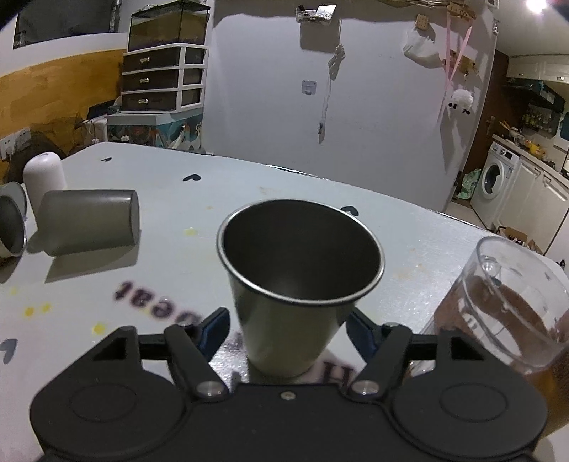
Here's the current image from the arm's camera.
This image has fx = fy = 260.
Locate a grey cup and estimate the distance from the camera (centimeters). column 88, row 221, 20.7 cm
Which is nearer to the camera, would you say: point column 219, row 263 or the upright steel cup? The upright steel cup
